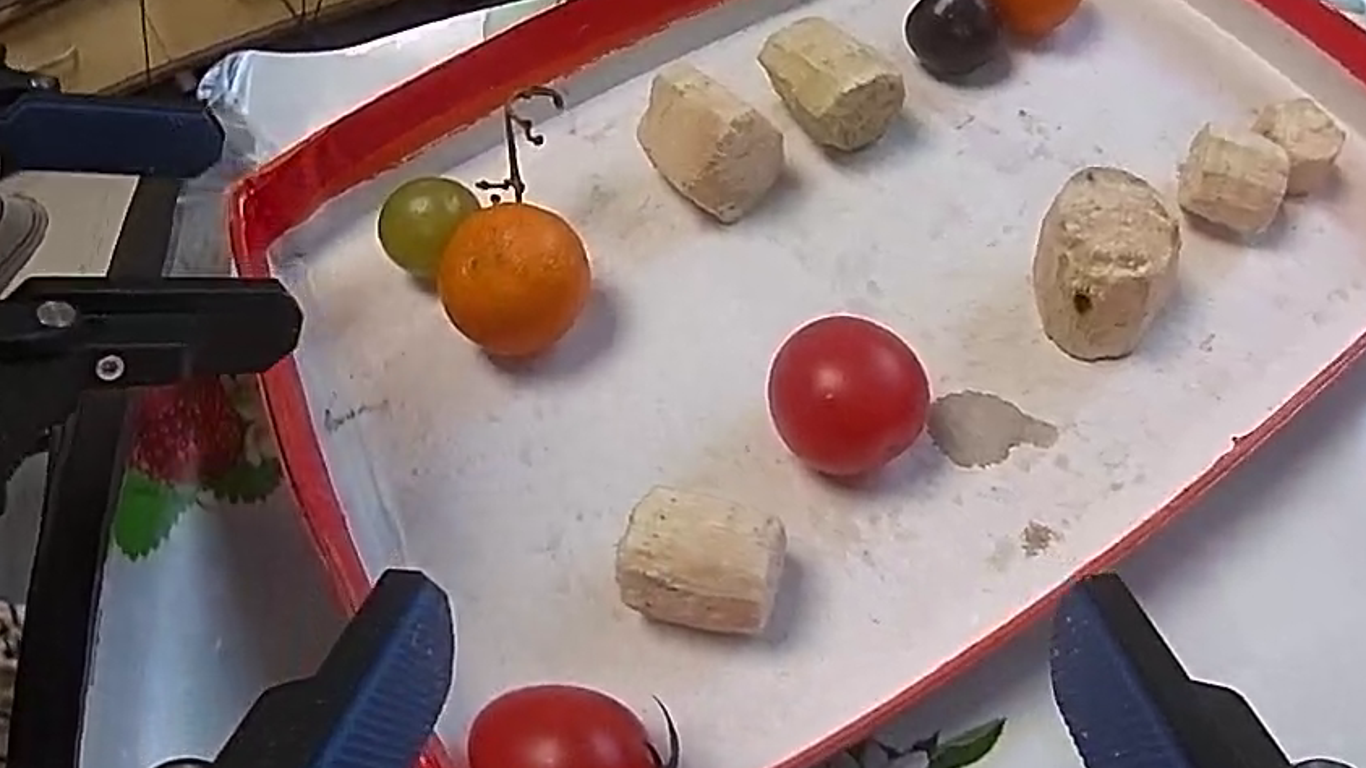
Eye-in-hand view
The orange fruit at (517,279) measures 35mm across.
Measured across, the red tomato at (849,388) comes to 31mm.
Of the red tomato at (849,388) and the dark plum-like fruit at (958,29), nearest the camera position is the red tomato.
